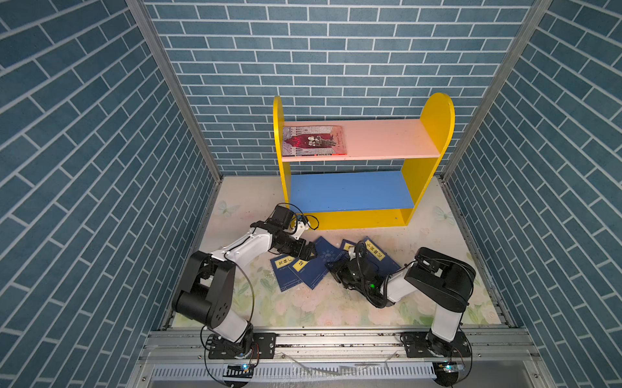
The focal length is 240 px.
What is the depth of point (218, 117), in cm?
103.1
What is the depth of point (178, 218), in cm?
94.4
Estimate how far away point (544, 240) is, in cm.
71.9
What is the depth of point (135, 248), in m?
0.719
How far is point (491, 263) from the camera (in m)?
0.945
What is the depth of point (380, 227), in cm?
104.9
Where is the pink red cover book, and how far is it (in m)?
(299, 140), 0.764 m
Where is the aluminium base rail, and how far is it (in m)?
(292, 350), 0.749 m
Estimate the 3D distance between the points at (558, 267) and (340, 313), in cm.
65.1
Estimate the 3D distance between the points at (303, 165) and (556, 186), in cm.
96.2
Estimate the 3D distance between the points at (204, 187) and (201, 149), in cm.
18.1
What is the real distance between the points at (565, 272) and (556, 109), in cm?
45.6
